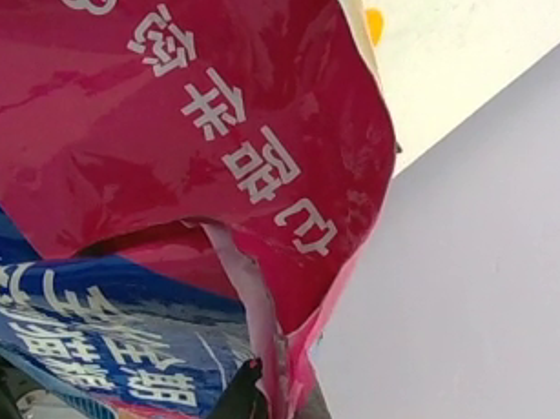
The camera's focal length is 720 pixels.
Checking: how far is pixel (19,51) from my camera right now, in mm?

175 mm

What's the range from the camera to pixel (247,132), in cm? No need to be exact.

16 cm

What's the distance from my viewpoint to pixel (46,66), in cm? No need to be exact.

17 cm

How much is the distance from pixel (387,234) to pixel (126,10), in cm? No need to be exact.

68 cm

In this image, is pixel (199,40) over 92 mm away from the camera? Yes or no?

yes

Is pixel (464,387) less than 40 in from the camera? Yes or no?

yes

